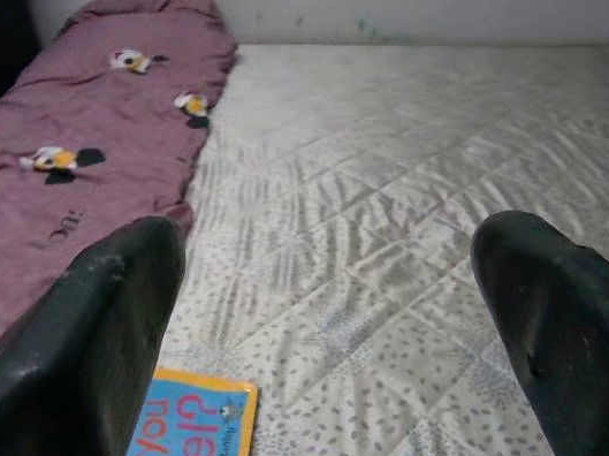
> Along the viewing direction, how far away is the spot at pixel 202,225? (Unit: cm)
69.7 centimeters
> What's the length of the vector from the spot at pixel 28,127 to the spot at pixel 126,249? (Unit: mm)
988 millimeters
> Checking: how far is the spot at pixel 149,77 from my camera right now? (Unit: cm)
106.9 centimeters
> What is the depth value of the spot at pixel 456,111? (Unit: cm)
102.3 centimeters
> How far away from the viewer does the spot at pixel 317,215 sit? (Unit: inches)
28.2 inches
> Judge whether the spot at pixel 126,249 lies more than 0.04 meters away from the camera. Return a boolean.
true
